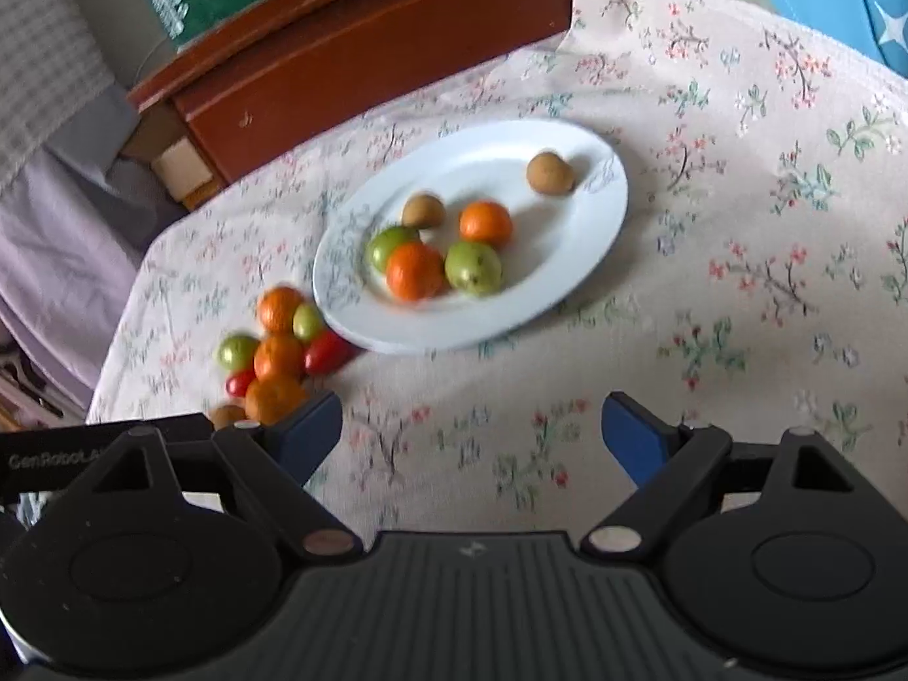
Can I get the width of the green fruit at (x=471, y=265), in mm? 29
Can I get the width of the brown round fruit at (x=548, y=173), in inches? 1.2
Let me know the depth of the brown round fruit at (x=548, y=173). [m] 0.278
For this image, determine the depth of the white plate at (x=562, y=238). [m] 0.264
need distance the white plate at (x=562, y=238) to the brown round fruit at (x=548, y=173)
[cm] 4.2
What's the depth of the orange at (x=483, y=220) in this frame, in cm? 26.4
